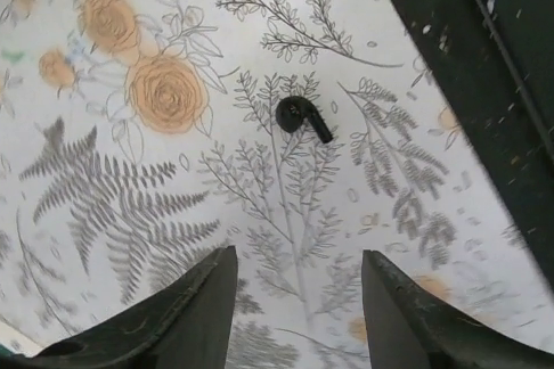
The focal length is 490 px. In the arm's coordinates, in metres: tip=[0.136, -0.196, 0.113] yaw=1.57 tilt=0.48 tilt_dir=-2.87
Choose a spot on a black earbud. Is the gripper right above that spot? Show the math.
Black earbud: at (296, 109)
Where the gripper would land: (330, 154)
Gap right in the image ≈ -0.016 m
Gap up in the image ≈ 0.023 m
Image right, in the arm's axes = (cos(yaw), sin(yaw)) = (cos(1.57), sin(1.57)) = (0.001, 1.000)
Image up, in the arm's axes = (-sin(yaw), cos(yaw)) = (-1.000, 0.001)
Move = gap right × image right + gap up × image up = -0.016 × (0.001, 1.000) + 0.023 × (-1.000, 0.001) = (-0.023, -0.016) m
Target = tip + move = (0.136, -0.196) + (-0.023, -0.016) = (0.113, -0.212) m
Length of the move = √((-0.023)² + (-0.016)²) = 0.028 m
Lined up (within 0.02 m)? 0.028 ≥ 0.02, so no
